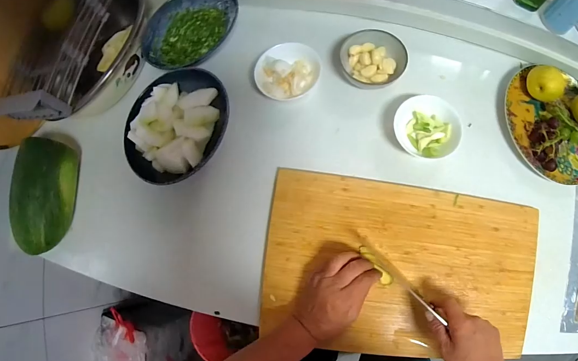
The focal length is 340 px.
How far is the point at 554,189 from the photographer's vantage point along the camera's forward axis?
0.47 m

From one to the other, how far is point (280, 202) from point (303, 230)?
58mm

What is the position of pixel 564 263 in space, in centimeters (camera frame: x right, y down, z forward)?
(50.6, 14.8, 45.6)

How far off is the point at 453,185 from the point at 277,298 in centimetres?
33.7

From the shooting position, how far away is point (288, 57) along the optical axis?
586mm

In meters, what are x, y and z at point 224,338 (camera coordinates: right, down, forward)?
(-0.301, 0.622, 1.265)

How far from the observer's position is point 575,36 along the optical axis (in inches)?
17.27

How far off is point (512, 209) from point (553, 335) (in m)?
0.27

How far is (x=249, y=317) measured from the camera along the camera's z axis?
20.47 inches

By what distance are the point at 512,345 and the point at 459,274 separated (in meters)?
0.17

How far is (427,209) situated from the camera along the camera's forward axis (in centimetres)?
49.1

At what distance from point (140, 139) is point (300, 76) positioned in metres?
0.29

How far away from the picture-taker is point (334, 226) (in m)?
0.51

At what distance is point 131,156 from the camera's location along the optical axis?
545mm

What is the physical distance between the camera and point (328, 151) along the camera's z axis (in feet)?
1.81

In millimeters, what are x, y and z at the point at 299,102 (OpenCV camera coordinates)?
(14, -139, 597)

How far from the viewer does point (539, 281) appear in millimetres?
457

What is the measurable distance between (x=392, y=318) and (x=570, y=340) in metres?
0.39
